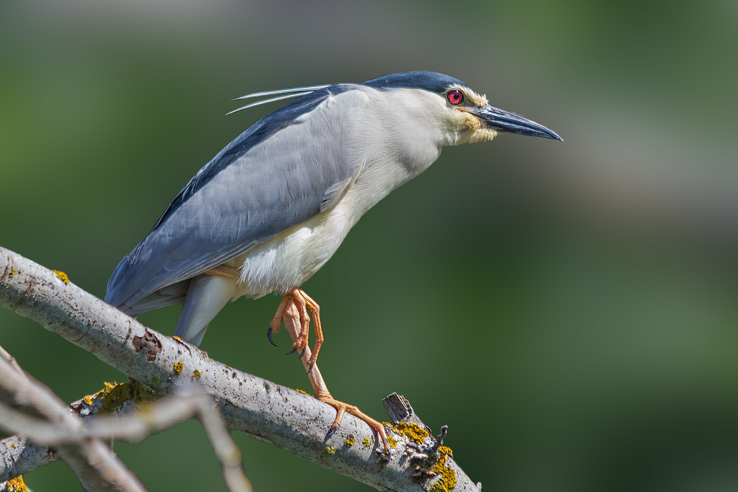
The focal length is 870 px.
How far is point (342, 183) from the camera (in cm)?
77.1
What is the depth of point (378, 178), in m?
0.794
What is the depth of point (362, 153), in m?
0.784
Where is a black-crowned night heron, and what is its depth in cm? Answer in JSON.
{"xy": [300, 201], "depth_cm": 76.2}
